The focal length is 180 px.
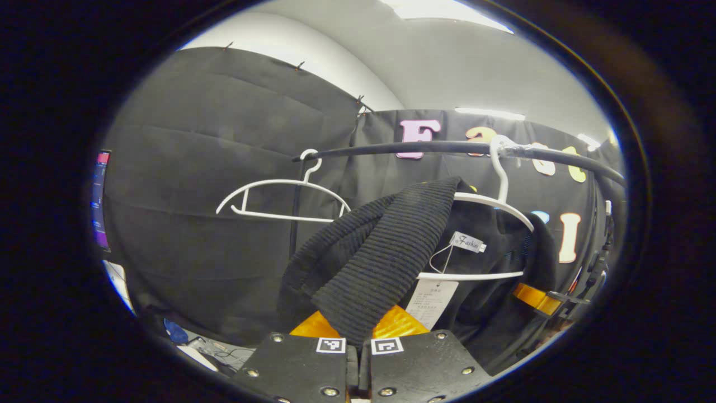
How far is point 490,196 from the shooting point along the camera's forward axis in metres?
0.790

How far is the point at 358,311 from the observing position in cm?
8.5

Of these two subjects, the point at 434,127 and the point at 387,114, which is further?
the point at 387,114

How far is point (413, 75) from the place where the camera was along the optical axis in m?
1.965

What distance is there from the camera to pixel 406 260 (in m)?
0.104

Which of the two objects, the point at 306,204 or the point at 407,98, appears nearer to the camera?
the point at 306,204

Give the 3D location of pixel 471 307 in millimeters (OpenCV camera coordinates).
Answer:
(182, 185, 198)

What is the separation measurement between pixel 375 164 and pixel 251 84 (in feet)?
3.468

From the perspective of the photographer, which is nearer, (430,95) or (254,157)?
(254,157)

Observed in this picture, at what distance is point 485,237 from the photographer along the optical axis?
185 millimetres

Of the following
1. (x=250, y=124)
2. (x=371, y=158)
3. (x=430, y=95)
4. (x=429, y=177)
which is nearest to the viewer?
(x=250, y=124)

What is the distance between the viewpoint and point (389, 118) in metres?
1.314

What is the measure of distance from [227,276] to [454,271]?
1037mm

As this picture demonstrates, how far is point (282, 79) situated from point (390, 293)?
1.388 metres

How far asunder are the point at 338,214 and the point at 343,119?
2.862 ft

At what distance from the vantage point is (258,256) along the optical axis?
2.808 feet

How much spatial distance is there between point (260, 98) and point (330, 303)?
118.9cm

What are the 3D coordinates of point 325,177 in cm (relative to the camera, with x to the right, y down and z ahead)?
(-21.3, -20.9, 116.0)

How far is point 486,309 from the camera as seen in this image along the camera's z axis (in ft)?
0.614

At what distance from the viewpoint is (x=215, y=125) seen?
2.019 ft

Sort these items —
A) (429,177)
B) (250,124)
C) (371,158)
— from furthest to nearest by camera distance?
(371,158), (429,177), (250,124)

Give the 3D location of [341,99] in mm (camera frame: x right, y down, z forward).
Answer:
(-135, -1025, 1281)

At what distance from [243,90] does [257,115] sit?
0.226 metres
